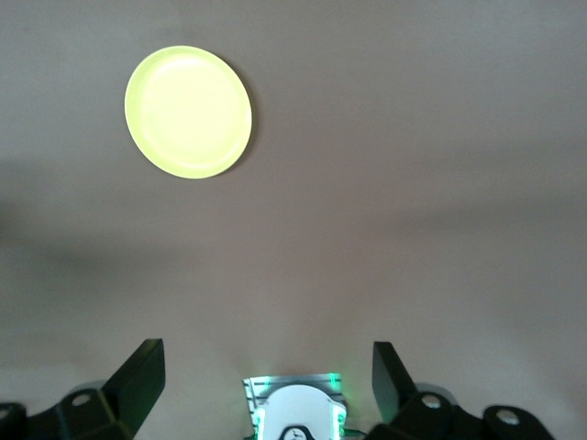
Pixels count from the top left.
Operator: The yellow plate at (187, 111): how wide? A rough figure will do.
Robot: Side to side, the width of the yellow plate at (187, 111) is about 19 cm.
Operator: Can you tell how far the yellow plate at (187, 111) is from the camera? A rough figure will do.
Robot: Measured from the camera, the yellow plate at (187, 111) is 52 cm away.
